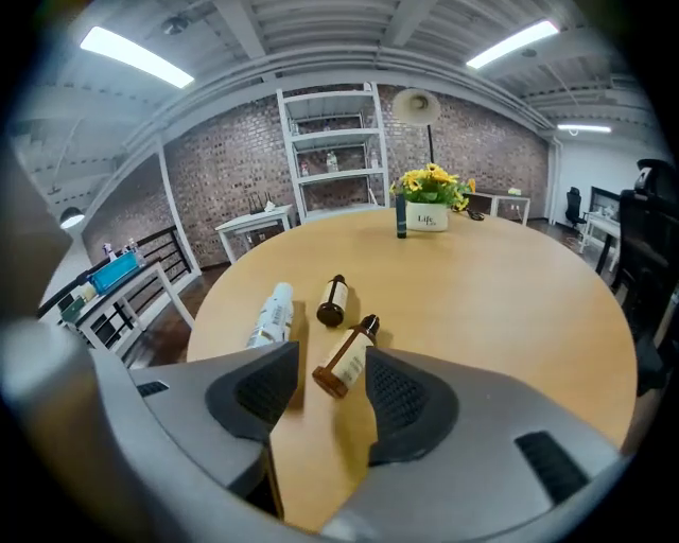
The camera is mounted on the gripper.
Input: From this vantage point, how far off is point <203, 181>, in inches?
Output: Close to 73.6 in.
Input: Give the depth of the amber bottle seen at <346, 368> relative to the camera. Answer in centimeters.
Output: 10.7 cm or so.
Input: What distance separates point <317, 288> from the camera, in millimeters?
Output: Its depth is about 253 mm.
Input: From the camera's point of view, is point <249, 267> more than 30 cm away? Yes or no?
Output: Yes
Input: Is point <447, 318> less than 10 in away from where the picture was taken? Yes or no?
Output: Yes
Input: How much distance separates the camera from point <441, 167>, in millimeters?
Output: 2056 mm from the camera.
